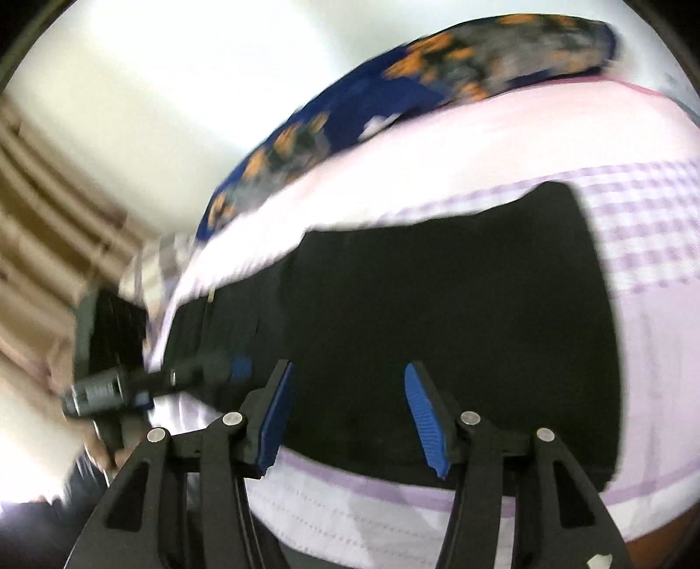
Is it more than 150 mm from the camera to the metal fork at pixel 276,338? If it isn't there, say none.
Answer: none
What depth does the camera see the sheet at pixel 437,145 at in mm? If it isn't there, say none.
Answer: 305
